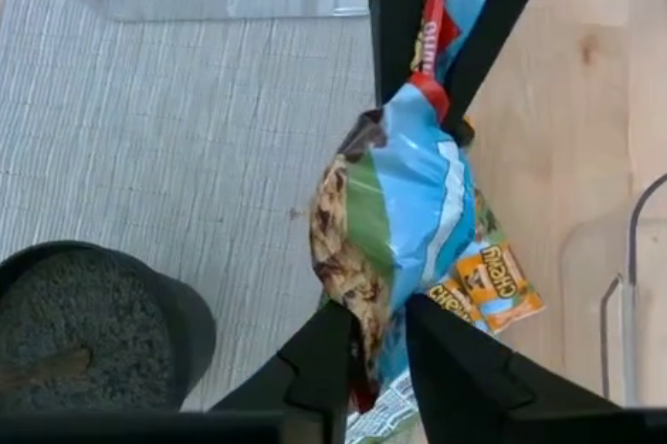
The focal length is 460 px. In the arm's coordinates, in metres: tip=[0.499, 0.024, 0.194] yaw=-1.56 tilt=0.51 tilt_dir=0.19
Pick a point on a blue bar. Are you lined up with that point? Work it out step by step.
Blue bar: at (415, 202)
Where the gripper would land: (374, 308)
Gap right in the picture ≈ 0.007 m
Gap up in the picture ≈ 0.020 m
Picture right, in the arm's axes = (cos(yaw), sin(yaw)) = (cos(-1.56), sin(-1.56)) = (0.011, -1.000)
Picture up, in the arm's axes = (-sin(yaw), cos(yaw)) = (1.000, 0.011)
Move = gap right × picture right + gap up × picture up = 0.007 × (0.011, -1.000) + 0.020 × (1.000, 0.011) = (0.020, -0.007) m
New position = tip + move = (0.499, 0.024) + (0.020, -0.007) = (0.519, 0.017) m
Length of the move = √(0.020² + (-0.007)²) = 0.021 m
Lined up (within 0.02 m)? 0.021 ≥ 0.02, so no
